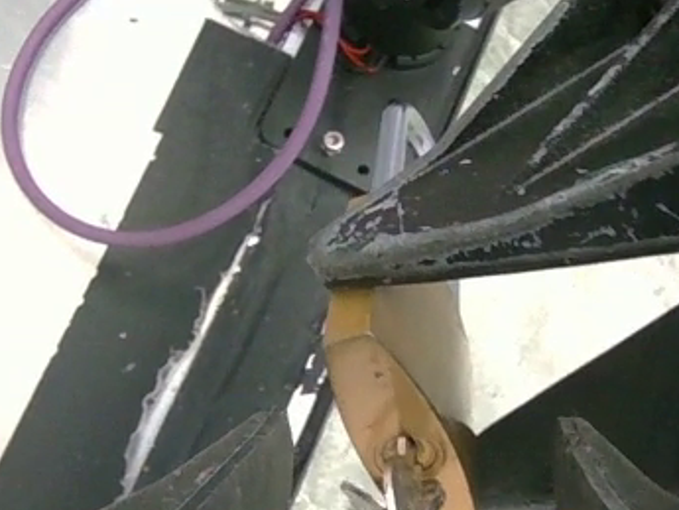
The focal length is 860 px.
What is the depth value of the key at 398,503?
About 6.1 inches.
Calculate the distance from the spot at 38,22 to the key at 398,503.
About 13.9 inches.
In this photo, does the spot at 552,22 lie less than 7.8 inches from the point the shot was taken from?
Yes.
